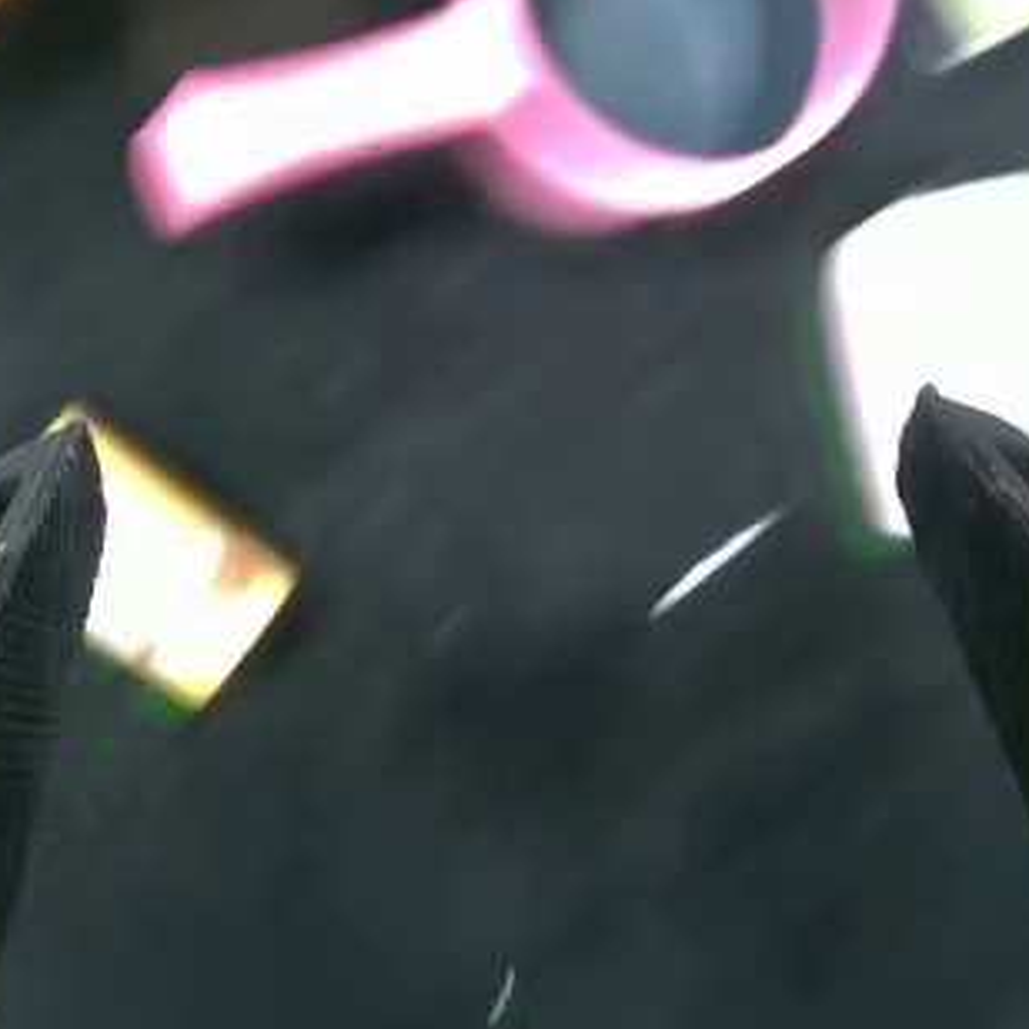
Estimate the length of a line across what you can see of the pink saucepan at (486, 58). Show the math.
Real size ≈ 14.3 cm
Edges: (254, 60), (879, 55)
Apparent size = √((879 − 254)² + (60 − 55)²) = 625 px
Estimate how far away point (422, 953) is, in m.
0.276
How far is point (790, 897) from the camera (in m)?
0.297
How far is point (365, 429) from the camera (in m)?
0.276
